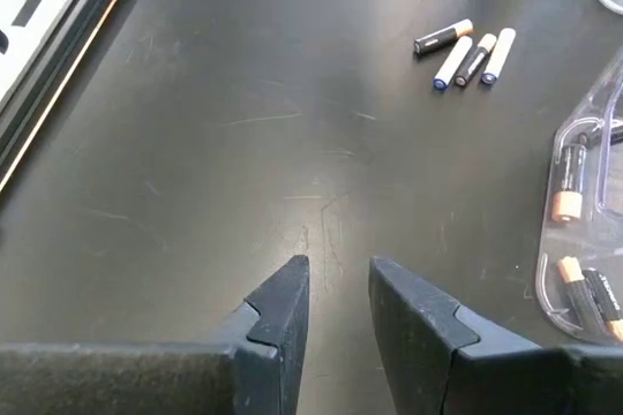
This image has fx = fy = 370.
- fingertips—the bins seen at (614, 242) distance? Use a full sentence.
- The distance from the fingertips to the bins seen at (614, 242) is 8.4 inches.
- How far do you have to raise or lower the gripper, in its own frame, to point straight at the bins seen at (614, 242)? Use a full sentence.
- For the arm to point straight at the bins seen at (614, 242), its up/down shift in the end effector's frame is 1.6 inches down.
